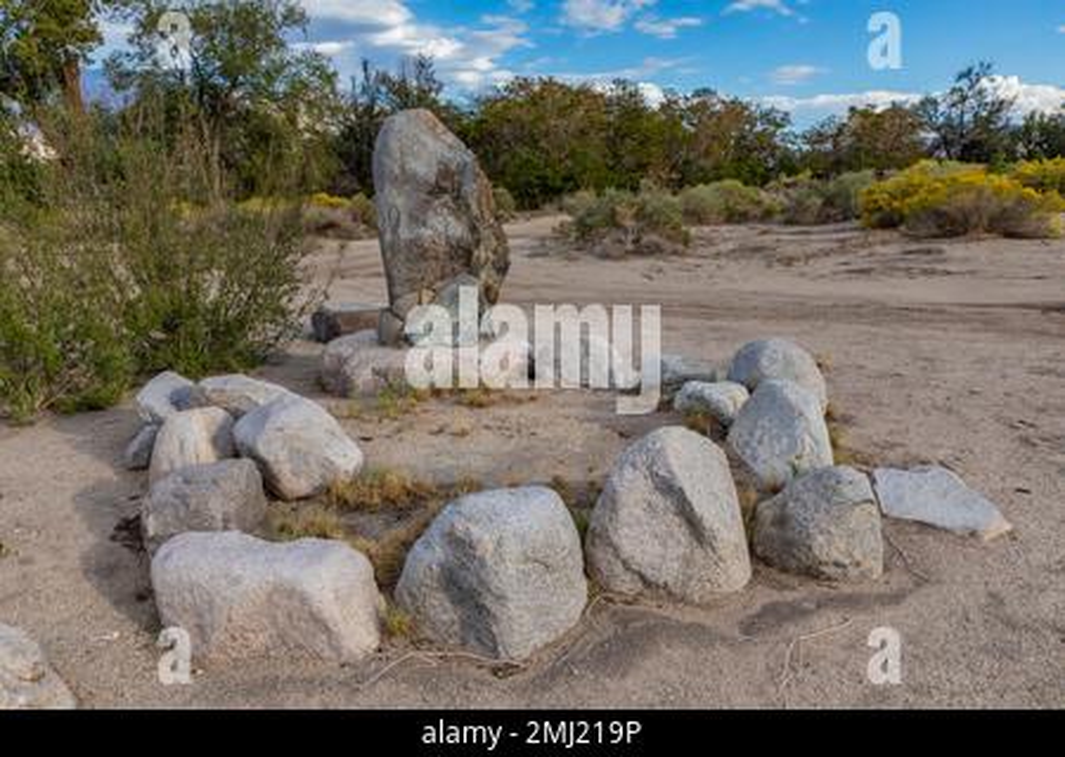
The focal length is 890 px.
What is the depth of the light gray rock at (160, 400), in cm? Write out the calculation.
Opposite edges: (139, 417), (192, 380)
Real span: about 35.1 cm
Apparent span = sqrt((192 - 139)^2 + (417 - 380)^2) = 65 px
Depth = focal length * real span / apparent span = 890 * 35.1 / 65 = 480.6 cm
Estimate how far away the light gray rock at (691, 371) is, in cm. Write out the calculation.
Opposite edges: (661, 375), (717, 375)
Real span: about 36.3 cm
Apparent span = 717 - 661 = 56 px
Depth = focal length * real span / apparent span = 890 * 36.3 / 56 = 576.9 cm
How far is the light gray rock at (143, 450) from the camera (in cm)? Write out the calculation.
Opposite edges: (146, 424), (133, 470)
Real span: about 24.2 cm
Apparent span = sqrt((146 - 133)^2 + (470 - 424)^2) = 48 px
Depth = focal length * real span / apparent span = 890 * 24.2 / 48 = 448.7 cm
